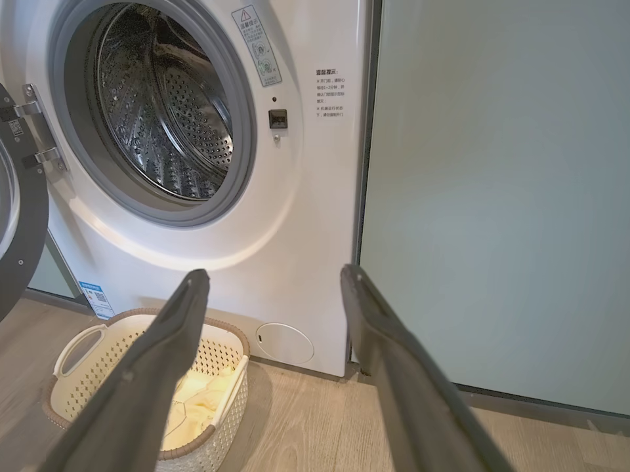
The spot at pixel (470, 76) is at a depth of 30 centimeters.
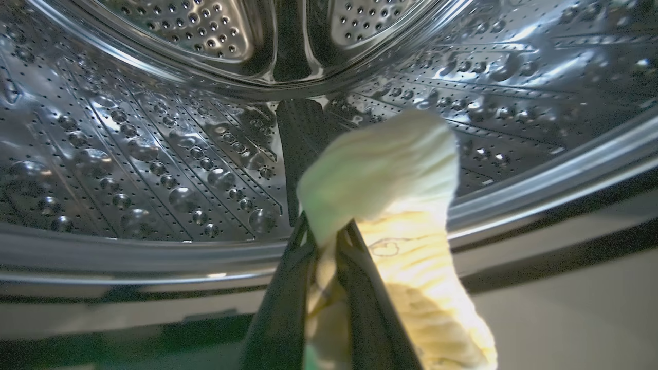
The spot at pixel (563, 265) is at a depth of 11 centimeters.
